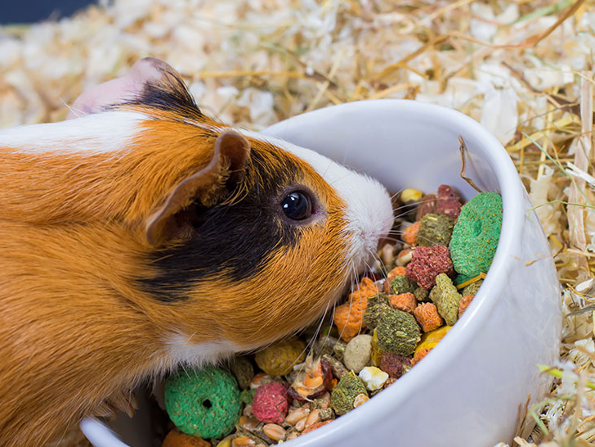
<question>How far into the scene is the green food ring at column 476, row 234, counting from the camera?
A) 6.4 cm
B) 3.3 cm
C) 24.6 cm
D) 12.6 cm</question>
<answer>C)</answer>
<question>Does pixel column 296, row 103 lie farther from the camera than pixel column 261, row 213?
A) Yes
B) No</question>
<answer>A)</answer>
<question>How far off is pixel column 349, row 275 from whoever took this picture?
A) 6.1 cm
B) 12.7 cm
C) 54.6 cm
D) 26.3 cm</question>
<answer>D)</answer>
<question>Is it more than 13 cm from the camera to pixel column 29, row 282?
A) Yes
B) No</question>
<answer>A)</answer>
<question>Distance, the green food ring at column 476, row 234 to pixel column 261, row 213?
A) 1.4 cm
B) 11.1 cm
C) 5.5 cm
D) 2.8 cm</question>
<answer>C)</answer>
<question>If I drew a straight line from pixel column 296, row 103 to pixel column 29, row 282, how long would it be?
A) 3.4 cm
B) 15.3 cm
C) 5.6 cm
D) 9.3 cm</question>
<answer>B)</answer>
